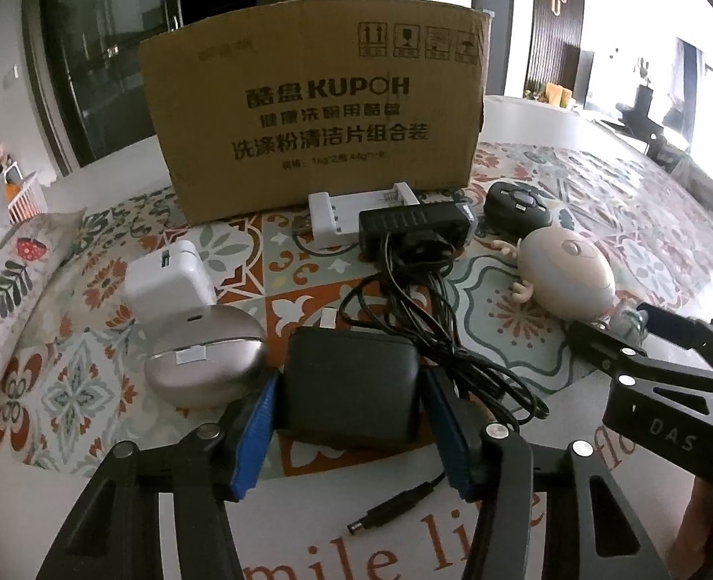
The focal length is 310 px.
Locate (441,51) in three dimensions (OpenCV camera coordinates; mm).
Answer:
(54, -150, 145)

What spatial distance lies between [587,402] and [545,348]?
0.131ft

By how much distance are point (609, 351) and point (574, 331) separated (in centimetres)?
3.5

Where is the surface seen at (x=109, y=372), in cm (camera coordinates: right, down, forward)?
(-14.7, 4.8, 13.4)

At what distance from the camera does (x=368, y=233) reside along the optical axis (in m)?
0.166

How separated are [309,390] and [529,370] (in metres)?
0.109

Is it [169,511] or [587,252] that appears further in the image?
[587,252]

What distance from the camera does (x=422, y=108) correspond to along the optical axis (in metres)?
0.176

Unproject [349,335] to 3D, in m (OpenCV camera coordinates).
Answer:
(-0.003, 0.017, 0.114)

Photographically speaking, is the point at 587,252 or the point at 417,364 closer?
the point at 417,364

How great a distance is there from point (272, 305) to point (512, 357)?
0.431 feet

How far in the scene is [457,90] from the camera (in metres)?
0.168

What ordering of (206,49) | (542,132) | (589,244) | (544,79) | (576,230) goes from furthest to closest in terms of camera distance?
(544,79), (542,132), (576,230), (589,244), (206,49)

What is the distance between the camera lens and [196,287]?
135 millimetres

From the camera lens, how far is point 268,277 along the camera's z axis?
181 mm

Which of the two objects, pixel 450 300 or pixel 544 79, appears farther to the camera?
pixel 544 79

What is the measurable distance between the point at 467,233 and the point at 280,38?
6.39 inches

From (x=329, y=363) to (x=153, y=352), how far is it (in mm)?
82

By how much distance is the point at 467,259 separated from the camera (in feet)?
0.616

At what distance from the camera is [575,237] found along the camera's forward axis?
0.495 ft

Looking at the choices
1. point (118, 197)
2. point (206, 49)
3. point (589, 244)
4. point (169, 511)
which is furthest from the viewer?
point (118, 197)

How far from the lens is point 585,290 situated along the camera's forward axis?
133 millimetres

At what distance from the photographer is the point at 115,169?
0.362 metres
